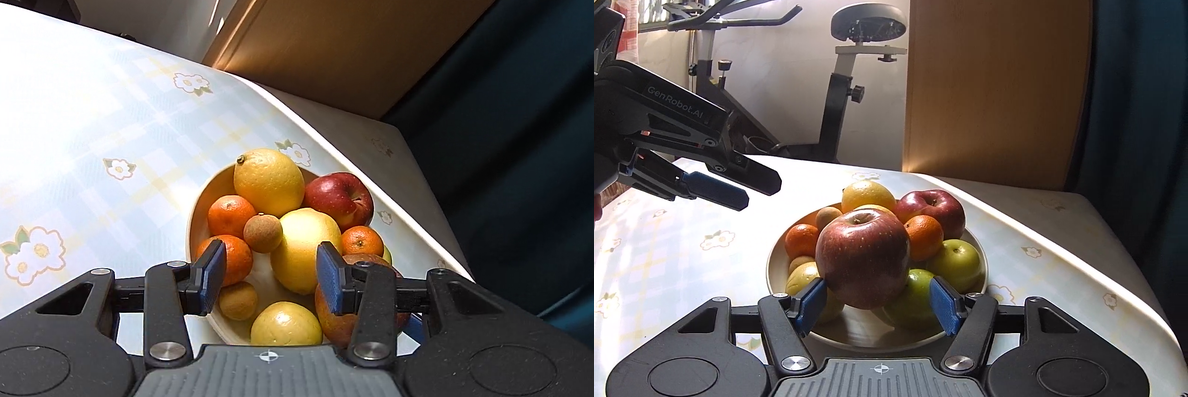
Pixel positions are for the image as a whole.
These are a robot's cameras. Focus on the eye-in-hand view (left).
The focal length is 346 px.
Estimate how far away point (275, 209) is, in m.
0.250
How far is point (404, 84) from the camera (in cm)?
52.5
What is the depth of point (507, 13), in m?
0.414
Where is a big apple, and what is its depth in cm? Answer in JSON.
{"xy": [330, 331], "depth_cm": 19.5}
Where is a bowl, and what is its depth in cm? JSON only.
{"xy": [195, 218], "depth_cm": 21.9}
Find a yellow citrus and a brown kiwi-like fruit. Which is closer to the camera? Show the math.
Yellow citrus: pixel (269, 181), depth: about 24.6 cm
Brown kiwi-like fruit: pixel (260, 234), depth: about 21.4 cm
Comparison: 21.4 < 24.6
Answer: brown kiwi-like fruit
